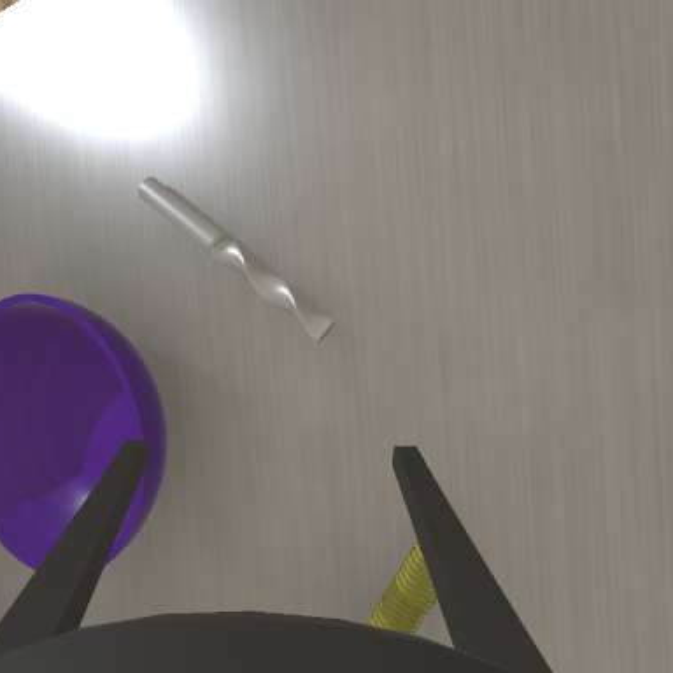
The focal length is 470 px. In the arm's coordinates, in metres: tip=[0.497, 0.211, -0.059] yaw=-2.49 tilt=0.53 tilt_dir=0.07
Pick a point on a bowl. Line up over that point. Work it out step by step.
Bowl: pixel (51, 419)
Where the gripper would land: (318, 420)
Error right in the picture ≈ -0.121 m
Error up in the picture ≈ -0.016 m
Picture right, in the arm's axes = (cos(yaw), sin(yaw)) = (cos(-2.49), sin(-2.49)) = (-0.795, -0.606)
Picture up, in the arm's axes = (-sin(yaw), cos(yaw)) = (0.606, -0.795)
Move = error right × picture right + error up × picture up = -0.121 × (-0.795, -0.606) + (-0.016) × (0.606, -0.795) = (0.086, 0.086) m
Target = tip + move = (0.497, 0.211) + (0.086, 0.086) = (0.583, 0.297) m
Distance to move = √(0.086² + 0.086²) = 0.122 m
Already lined up (within 0.02 m)? 0.122 ≥ 0.02, so no
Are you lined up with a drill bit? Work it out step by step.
Drill bit: pixel (232, 255)
Where the gripper would land: (318, 420)
Error right in the picture ≈ -0.029 m
Error up in the picture ≈ 0.052 m
Picture right, in the arm's axes = (cos(yaw), sin(yaw)) = (cos(-2.49), sin(-2.49)) = (-0.795, -0.606)
Picture up, in the arm's axes = (-sin(yaw), cos(yaw)) = (0.606, -0.795)
Move = error right × picture right + error up × picture up = -0.029 × (-0.795, -0.606) + 0.052 × (0.606, -0.795) = (0.055, -0.024) m
Target = tip + move = (0.497, 0.211) + (0.055, -0.024) = (0.552, 0.187) m
Distance to move = √(0.055² + (-0.024)²) = 0.060 m
Lined up (within 0.02 m)? 0.060 ≥ 0.02, so no
